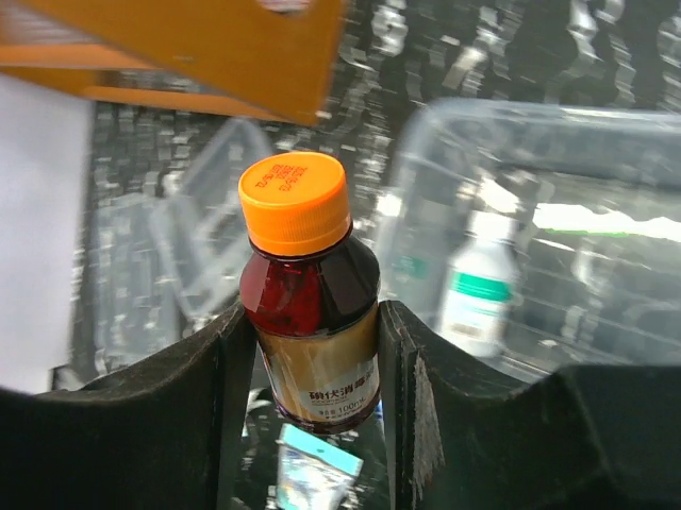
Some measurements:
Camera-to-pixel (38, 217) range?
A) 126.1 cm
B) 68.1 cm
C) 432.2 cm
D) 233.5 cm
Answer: B
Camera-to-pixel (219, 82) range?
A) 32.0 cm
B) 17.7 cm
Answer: A
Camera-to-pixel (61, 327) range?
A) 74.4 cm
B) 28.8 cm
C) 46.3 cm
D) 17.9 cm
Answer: A
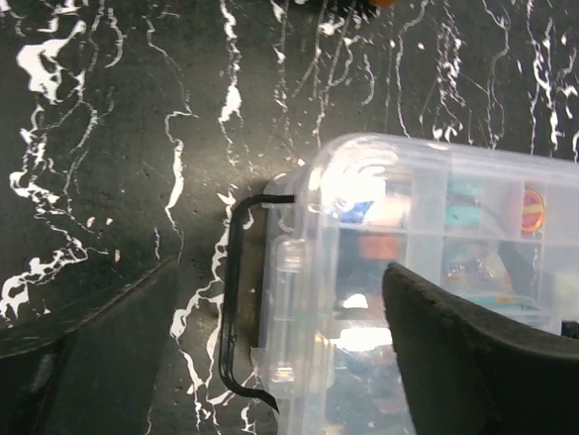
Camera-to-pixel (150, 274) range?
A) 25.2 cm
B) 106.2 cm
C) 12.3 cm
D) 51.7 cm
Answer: C
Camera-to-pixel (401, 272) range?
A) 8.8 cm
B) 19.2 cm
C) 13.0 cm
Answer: C
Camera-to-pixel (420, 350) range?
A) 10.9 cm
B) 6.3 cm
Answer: A
